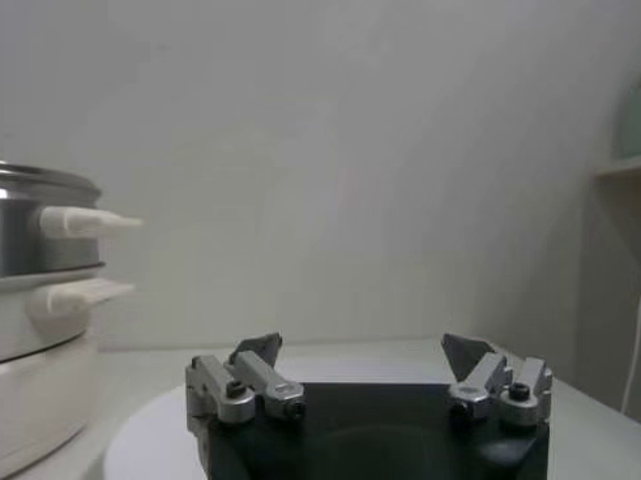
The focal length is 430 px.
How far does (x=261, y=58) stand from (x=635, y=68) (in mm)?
677

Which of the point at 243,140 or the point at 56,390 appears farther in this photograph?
the point at 243,140

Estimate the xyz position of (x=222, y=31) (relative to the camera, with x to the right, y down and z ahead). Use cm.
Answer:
(-15.0, -32.1, 66.7)

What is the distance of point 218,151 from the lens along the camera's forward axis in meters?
0.673

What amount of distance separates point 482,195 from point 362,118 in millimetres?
248

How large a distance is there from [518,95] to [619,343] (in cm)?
50.3

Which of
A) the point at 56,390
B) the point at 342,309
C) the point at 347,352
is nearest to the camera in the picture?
the point at 56,390

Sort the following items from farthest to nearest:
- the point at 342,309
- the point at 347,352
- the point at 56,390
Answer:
1. the point at 342,309
2. the point at 347,352
3. the point at 56,390

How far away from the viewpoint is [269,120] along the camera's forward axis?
681 millimetres

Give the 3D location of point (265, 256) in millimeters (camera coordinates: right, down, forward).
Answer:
(-86, 26, 689)

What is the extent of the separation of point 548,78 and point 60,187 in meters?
0.762

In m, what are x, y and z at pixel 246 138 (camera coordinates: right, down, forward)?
(-0.116, -0.158, 0.678)

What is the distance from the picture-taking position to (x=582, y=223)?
0.757m

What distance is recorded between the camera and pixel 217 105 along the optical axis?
670 mm

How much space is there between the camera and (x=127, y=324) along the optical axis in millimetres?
668

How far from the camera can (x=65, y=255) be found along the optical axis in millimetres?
367

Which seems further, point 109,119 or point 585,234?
point 585,234

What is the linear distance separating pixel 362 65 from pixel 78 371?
577 millimetres

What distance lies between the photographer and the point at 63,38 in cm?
64.7

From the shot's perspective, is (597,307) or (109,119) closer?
(109,119)

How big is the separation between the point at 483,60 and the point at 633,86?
30.2 cm

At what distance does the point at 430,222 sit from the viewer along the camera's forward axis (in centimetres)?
72.1

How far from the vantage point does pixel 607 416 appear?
41.1cm
